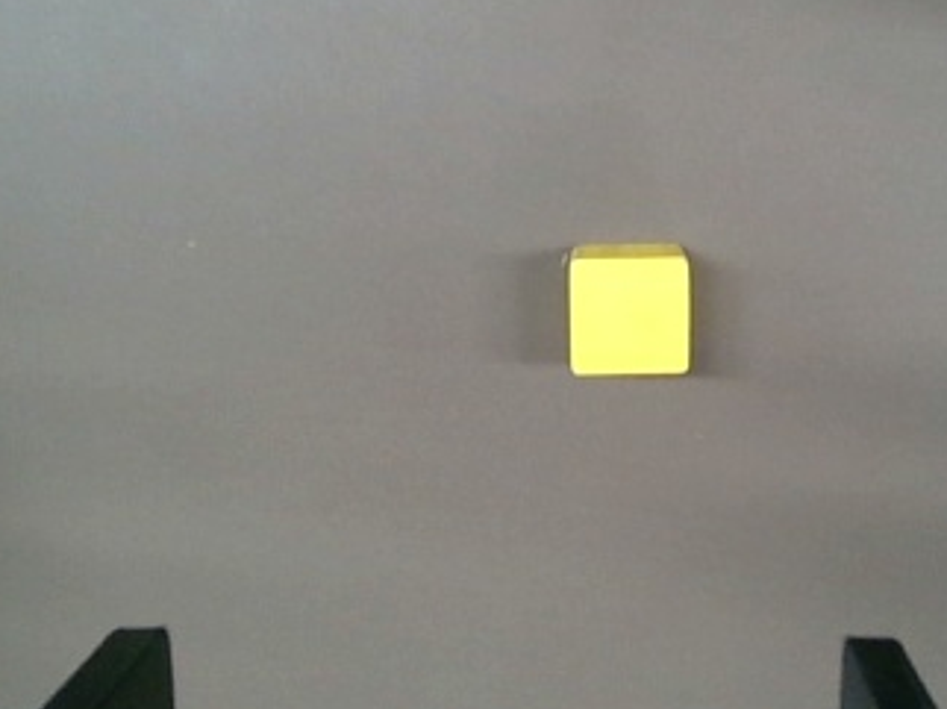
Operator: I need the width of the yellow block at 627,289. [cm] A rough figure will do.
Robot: approximately 5 centimeters
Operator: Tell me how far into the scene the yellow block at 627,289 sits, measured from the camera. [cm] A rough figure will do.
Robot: approximately 47 centimeters
